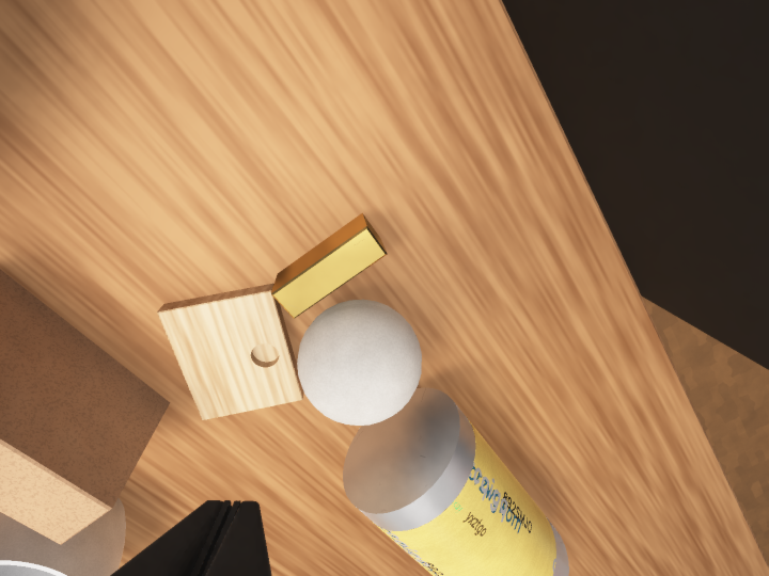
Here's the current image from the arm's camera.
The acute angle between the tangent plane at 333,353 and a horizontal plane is 48°.
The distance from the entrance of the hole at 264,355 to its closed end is 0.5cm.
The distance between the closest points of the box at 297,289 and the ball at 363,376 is 0.6cm.
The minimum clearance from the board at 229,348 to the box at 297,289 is 0.5cm.
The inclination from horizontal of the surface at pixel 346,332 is 61°.
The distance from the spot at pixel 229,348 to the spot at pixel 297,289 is 5.4cm.
